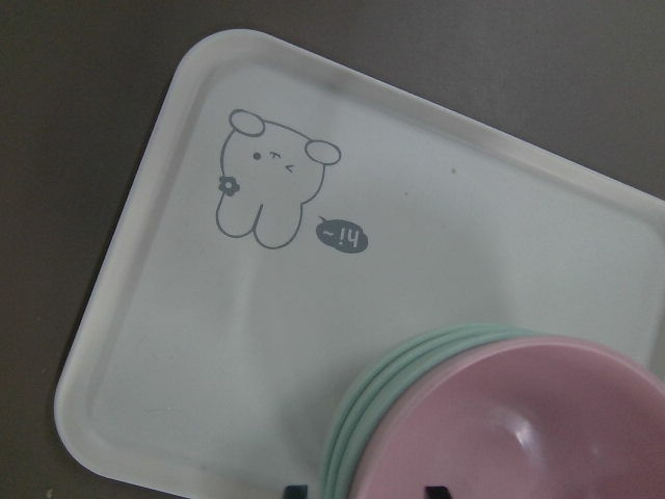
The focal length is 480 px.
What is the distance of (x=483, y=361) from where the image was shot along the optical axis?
0.208 m

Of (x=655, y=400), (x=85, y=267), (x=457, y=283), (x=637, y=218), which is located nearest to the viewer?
(x=655, y=400)

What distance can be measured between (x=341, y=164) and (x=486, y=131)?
0.279 feet

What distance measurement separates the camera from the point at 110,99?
0.235 metres

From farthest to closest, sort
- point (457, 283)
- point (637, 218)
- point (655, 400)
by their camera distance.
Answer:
point (637, 218)
point (457, 283)
point (655, 400)

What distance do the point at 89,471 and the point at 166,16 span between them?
225 mm

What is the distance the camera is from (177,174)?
240mm

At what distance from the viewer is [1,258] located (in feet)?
0.735

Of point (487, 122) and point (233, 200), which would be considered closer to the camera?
point (233, 200)

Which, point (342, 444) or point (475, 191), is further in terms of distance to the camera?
point (475, 191)

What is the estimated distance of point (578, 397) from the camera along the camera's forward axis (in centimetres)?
21.6

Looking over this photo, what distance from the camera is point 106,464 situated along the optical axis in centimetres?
22.7

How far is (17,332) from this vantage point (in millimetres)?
224

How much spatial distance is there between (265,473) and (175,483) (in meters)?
0.044

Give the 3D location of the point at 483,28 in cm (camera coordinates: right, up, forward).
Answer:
(8.6, 12.7, 27.5)

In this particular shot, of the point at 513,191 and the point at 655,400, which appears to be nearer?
the point at 655,400

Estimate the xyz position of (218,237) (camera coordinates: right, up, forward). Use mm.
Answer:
(-57, 7, 243)

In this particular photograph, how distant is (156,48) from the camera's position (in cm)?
24.0

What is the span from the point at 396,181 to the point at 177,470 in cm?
18.3

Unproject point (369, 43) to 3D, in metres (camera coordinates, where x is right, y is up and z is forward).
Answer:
(0.020, 0.113, 0.262)

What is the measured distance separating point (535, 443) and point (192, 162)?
0.722ft

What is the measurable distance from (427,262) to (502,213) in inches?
2.07

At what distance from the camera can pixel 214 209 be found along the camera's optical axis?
0.243 meters
